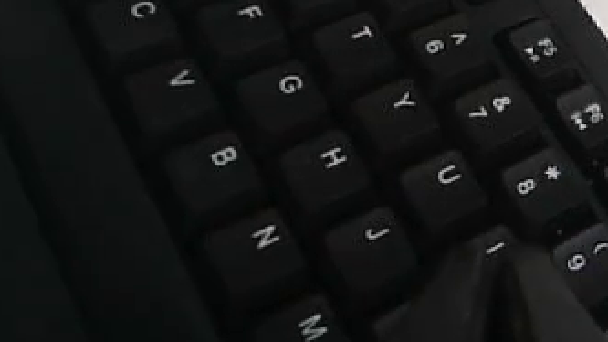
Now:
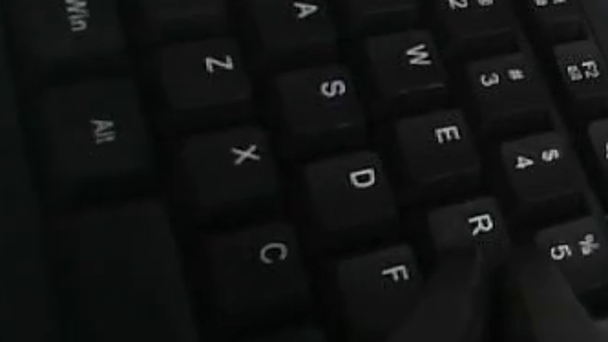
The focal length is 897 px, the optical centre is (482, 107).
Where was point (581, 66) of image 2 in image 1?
out of view
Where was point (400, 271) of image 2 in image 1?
[254, 9]
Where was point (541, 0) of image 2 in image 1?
out of view
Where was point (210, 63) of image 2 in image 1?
out of view
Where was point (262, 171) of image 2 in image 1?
out of view
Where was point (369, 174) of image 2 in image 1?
out of view
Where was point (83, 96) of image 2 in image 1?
out of view
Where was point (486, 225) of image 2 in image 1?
out of view
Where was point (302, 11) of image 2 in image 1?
out of view
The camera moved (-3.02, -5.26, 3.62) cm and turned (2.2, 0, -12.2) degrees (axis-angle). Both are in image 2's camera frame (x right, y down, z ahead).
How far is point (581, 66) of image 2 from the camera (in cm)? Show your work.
In image 1: out of view, so can't triangulate
Depth by eye ≈ 19.4 cm
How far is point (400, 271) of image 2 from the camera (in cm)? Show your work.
In image 1: (254, 9)
Lens distortion: small
Without the rotation = (254, 9) rotated by (-2.2, 0, 12.2) degrees = (277, -2)
Parallax in y = -2 - 271 = -273 px
Pixels from centre = -2 - 107 = -109 px
Depth = (focal length * move down - pixels from centre * move ahead) / parallax = (897 * (-5.26) - (-109) * 3.62) / (-273) = (-4718.22 - (-394.58)) / (-273) = -4323.64 / (-273) = 15.8 cm
